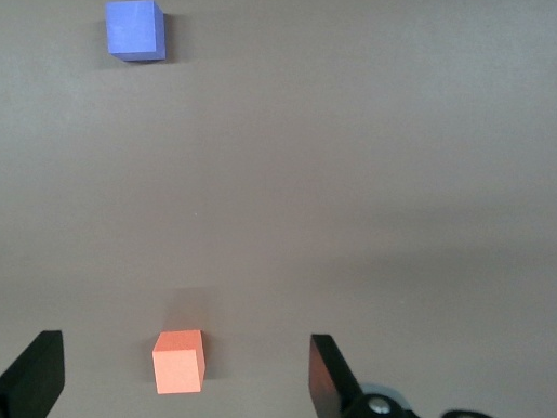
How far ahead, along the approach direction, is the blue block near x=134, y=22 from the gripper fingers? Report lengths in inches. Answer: Approx. 14.4 inches.
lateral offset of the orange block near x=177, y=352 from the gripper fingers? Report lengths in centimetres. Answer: It's 4.0 centimetres to the left.
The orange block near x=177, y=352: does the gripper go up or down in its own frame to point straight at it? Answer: Go down.
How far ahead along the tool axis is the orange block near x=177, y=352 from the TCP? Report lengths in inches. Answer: I'd say 15.0 inches.
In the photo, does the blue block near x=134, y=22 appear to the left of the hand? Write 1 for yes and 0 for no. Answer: 1
